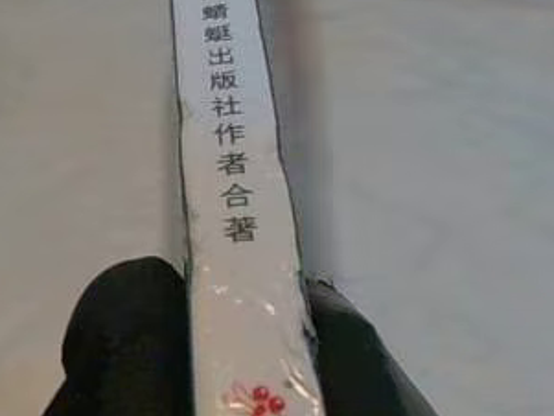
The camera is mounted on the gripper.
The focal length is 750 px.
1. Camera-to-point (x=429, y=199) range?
44.1 centimetres
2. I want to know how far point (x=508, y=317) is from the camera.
37.0 centimetres
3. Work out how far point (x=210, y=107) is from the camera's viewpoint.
8.9 centimetres
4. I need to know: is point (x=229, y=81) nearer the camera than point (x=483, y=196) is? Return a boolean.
true
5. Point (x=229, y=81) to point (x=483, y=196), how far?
36.9 centimetres
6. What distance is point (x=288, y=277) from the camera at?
7.4 centimetres
